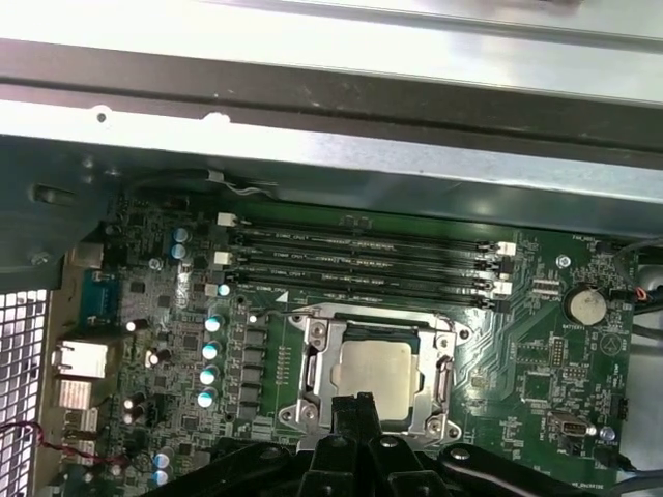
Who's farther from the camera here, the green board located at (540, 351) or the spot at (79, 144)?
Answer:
the green board located at (540, 351)
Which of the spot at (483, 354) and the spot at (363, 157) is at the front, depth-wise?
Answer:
the spot at (363, 157)
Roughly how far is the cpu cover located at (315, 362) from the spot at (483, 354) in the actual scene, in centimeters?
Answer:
approximately 9.4 centimeters
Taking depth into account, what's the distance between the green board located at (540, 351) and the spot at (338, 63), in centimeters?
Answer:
approximately 21.0 centimeters
